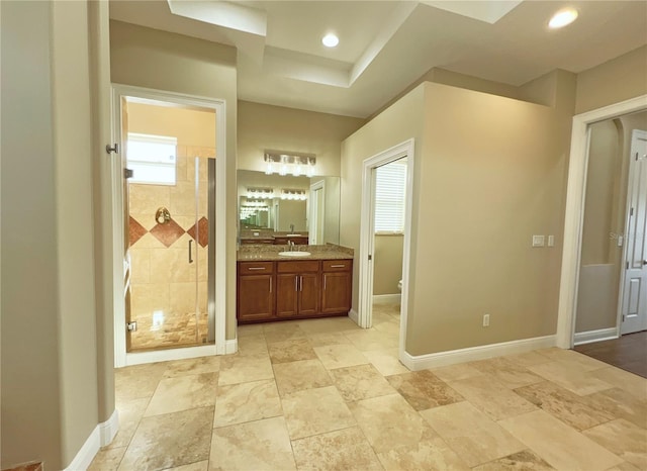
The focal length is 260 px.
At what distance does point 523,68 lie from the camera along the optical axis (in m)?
2.84

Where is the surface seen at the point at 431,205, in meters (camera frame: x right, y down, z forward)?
(0.99, -0.28, 2.39)

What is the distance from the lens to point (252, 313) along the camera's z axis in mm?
3393

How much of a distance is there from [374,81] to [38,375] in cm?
368

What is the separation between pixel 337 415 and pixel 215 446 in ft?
2.61

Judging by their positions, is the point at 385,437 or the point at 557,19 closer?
the point at 385,437

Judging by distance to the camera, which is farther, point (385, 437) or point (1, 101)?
point (385, 437)

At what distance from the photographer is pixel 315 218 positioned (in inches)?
166

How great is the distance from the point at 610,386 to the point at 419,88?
3.13 meters

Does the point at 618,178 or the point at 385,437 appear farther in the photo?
the point at 618,178

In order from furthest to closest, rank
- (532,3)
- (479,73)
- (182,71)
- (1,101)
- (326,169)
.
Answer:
1. (326,169)
2. (479,73)
3. (182,71)
4. (532,3)
5. (1,101)

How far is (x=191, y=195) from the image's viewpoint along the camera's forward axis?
3.04m

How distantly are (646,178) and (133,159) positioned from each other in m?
6.53

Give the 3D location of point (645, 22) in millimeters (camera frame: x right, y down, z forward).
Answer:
(2622, -1733, 2105)

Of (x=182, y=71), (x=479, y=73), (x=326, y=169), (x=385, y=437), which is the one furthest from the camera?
(x=326, y=169)

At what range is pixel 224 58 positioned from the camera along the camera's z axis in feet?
8.17

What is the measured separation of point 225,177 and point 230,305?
1307 millimetres

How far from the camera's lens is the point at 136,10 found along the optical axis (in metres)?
2.09

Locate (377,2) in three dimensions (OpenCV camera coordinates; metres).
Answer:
(0.45, -1.95, 2.16)

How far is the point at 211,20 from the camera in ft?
7.16

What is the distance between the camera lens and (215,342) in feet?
8.74

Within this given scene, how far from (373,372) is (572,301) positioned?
8.22ft

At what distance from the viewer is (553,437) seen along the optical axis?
5.58 ft
